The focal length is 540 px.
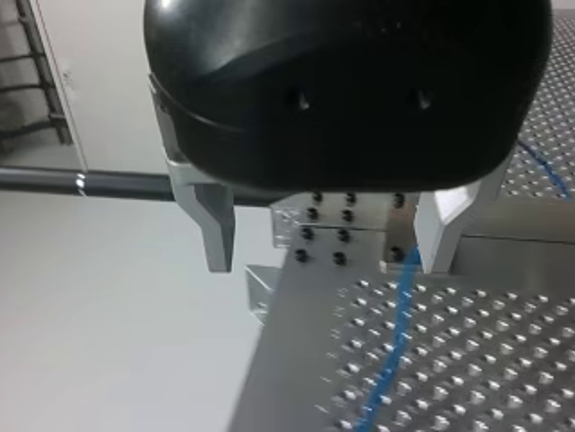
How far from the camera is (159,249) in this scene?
5.285ft

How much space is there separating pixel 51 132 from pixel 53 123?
1.68 inches

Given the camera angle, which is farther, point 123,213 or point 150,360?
point 123,213

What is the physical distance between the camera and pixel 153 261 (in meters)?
1.565

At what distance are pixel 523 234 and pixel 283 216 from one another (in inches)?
8.18

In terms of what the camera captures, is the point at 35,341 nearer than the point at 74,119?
Yes

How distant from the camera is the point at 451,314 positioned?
0.363m

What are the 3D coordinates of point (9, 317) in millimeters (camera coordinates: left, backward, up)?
(709, -1393, -260)

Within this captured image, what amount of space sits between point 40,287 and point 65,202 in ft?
1.426

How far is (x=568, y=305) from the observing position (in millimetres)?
364

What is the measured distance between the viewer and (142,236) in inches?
65.55

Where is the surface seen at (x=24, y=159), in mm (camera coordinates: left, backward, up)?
(995, -2082, 213)

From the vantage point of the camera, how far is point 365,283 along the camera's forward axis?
0.394m

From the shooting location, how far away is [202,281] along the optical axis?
1487 mm

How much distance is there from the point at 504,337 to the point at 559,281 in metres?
0.075

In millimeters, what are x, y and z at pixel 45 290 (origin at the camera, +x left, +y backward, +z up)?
(653, -1477, -202)

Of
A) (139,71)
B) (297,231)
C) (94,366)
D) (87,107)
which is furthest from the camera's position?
(87,107)

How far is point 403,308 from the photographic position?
14.54 inches

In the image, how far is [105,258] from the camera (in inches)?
62.33

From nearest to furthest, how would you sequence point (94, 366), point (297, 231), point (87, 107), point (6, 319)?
point (297, 231), point (94, 366), point (6, 319), point (87, 107)

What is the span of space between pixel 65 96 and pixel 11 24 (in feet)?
1.331

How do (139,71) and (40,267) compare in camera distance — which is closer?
(40,267)

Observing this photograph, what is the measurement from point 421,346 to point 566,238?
17.2 cm
